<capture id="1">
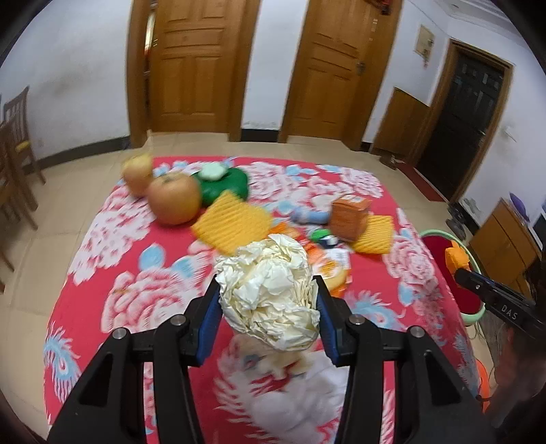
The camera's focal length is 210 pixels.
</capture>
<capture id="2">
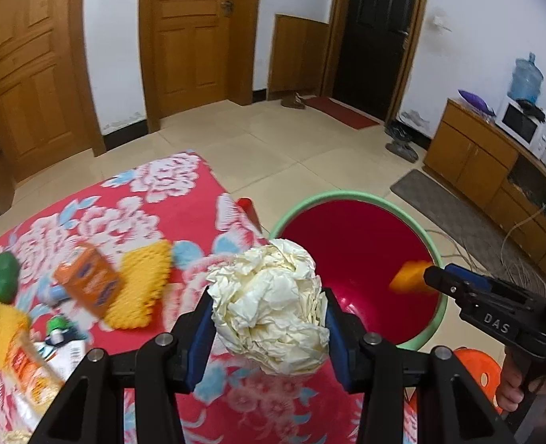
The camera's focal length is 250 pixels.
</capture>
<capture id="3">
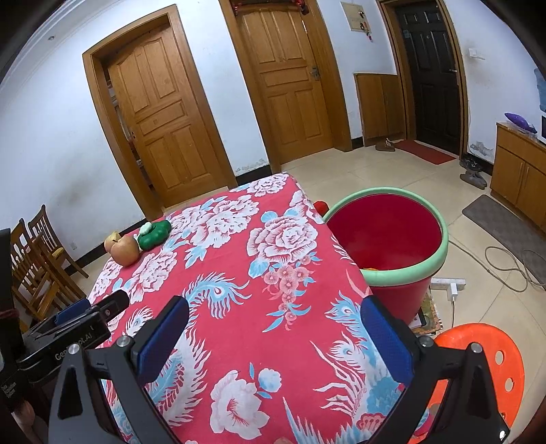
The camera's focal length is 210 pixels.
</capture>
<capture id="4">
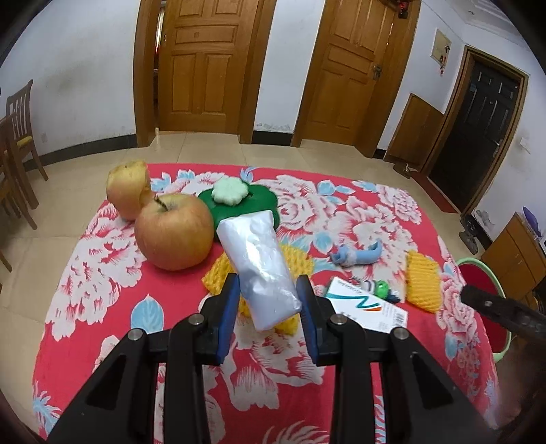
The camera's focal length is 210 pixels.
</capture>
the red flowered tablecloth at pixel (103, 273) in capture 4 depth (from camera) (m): 0.16
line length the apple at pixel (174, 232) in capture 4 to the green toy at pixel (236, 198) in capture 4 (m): 0.08
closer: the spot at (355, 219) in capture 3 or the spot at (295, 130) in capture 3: spot at (355, 219) in capture 3
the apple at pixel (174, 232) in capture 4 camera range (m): 0.15
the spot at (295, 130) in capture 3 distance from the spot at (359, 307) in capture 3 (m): 2.23
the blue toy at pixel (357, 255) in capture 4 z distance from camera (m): 0.21
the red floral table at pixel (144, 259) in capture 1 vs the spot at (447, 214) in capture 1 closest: red floral table at pixel (144, 259) in capture 1
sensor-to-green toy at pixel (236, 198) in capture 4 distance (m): 0.21
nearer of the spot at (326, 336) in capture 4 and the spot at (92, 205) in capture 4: spot at (326, 336) in capture 4
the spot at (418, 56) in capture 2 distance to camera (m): 1.48
